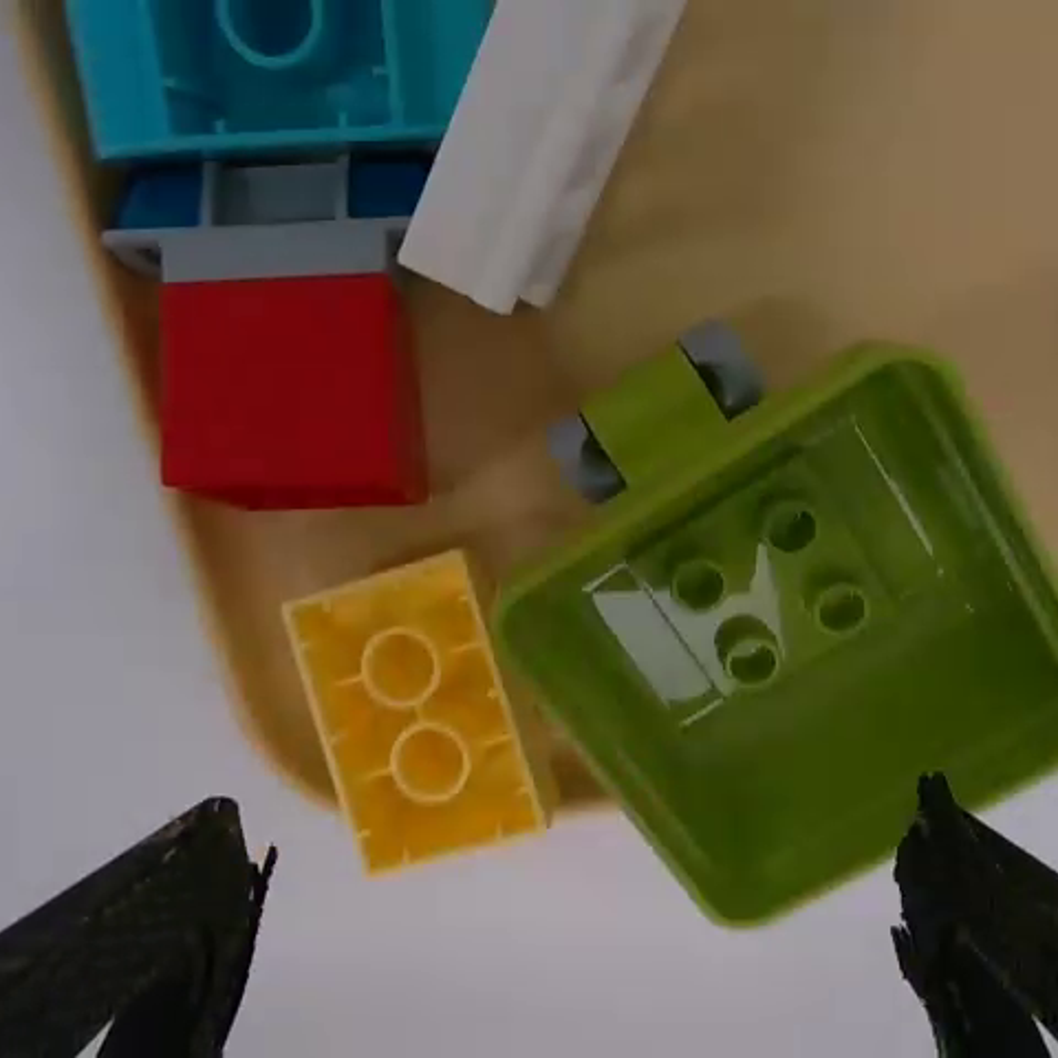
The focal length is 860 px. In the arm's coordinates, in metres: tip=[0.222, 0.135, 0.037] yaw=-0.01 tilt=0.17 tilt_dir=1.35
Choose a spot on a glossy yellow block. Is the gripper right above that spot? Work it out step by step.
Glossy yellow block: at (437, 776)
Spot straight below the gripper: (560, 687)
Offset right in the picture ~ -0.020 m
Offset up in the picture ~ -0.015 m
Picture right, in the arm's axes = (cos(yaw), sin(yaw)) = (cos(-0.01), sin(-0.01)) = (1.000, -0.010)
Picture up, in the arm's axes = (-sin(yaw), cos(yaw)) = (0.010, 1.000)
Move = offset right * picture right + offset up * picture up = -0.020 * (1.000, -0.010) + (-0.015) * (0.010, 1.000) = (-0.020, -0.015) m
Goal = tip + move = (0.222, 0.135) + (-0.020, -0.015) = (0.202, 0.120) m
Distance to move = sqrt((-0.020)**2 + (-0.015)**2) = 0.025 m
Lined up (within 0.02 m)? 0.025 >= 0.02, so no
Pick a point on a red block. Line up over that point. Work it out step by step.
Red block: at (289, 406)
Spot straight below the gripper: (560, 687)
Offset right in the picture ~ -0.037 m
Offset up in the picture ~ 0.044 m
Picture right, in the arm's axes = (cos(yaw), sin(yaw)) = (cos(-0.01), sin(-0.01)) = (1.000, -0.010)
Picture up, in the arm's axes = (-sin(yaw), cos(yaw)) = (0.010, 1.000)
Move = offset right * picture right + offset up * picture up = -0.037 * (1.000, -0.010) + 0.044 * (0.010, 1.000) = (-0.037, 0.044) m
Goal = tip + move = (0.222, 0.135) + (-0.037, 0.044) = (0.185, 0.179) m
Distance to move = sqrt((-0.037)**2 + 0.044**2) = 0.057 m
Lined up to begin with (within 0.02 m)? 0.057 >= 0.02, so no
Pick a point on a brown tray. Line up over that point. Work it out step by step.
Brown tray: at (999, 186)
Spot straight below the gripper: (560, 687)
Offset right in the picture ~ 0.072 m
Offset up in the picture ~ 0.075 m
Picture right, in the arm's axes = (cos(yaw), sin(yaw)) = (cos(-0.01), sin(-0.01)) = (1.000, -0.010)
Picture up, in the arm's axes = (-sin(yaw), cos(yaw)) = (0.010, 1.000)
Move = offset right * picture right + offset up * picture up = 0.072 * (1.000, -0.010) + 0.075 * (0.010, 1.000) = (0.073, 0.074) m
Goal = tip + move = (0.222, 0.135) + (0.073, 0.074) = (0.295, 0.209) m
Distance to move = sqrt(0.073**2 + 0.074**2) = 0.104 m
Lined up to begin with (within 0.02 m)? 0.104 >= 0.02, so no
